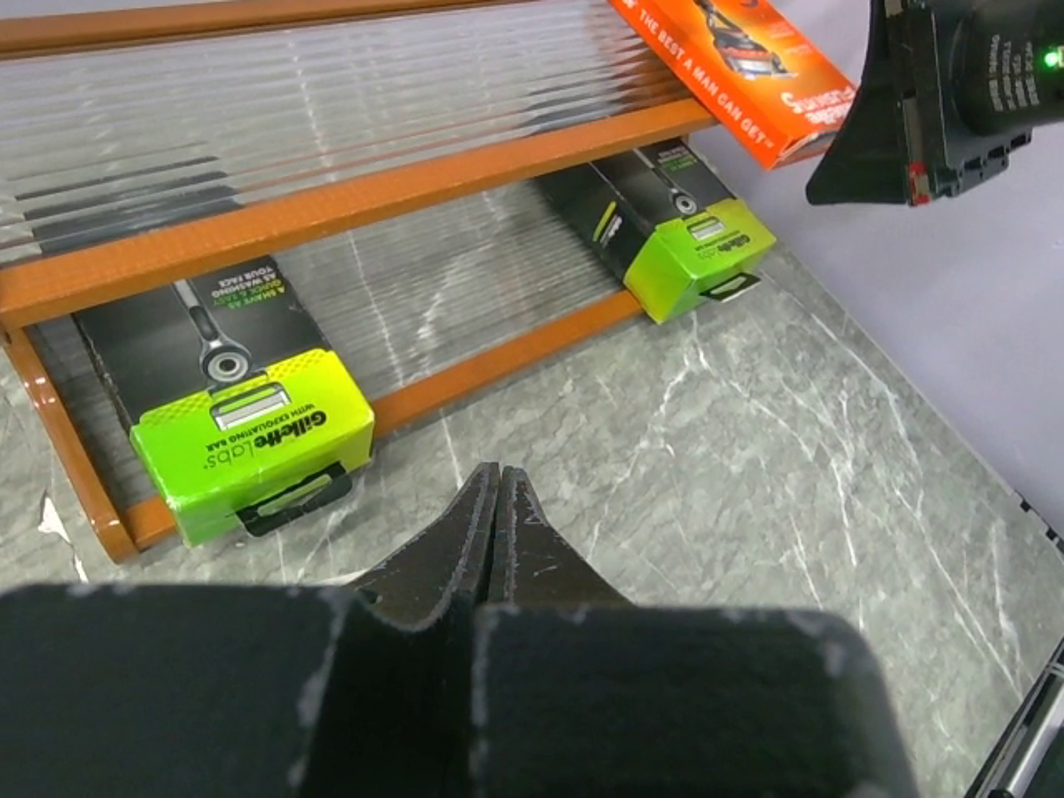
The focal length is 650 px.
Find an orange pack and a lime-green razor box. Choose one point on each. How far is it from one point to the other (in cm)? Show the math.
Orange pack: at (758, 75), depth: about 38.3 cm
Lime-green razor box: at (685, 245), depth: about 45.1 cm
Offset across the image: about 8.9 cm
Depth offset = 45.1 - 38.3 = 6.8 cm
Total distance = sqrt(offset across the image^2 + depth offset^2) = sqrt(8.9^2 + 6.8^2) = 11.2 cm
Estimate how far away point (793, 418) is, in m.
0.512
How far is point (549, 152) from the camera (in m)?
0.329
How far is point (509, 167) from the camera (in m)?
0.316
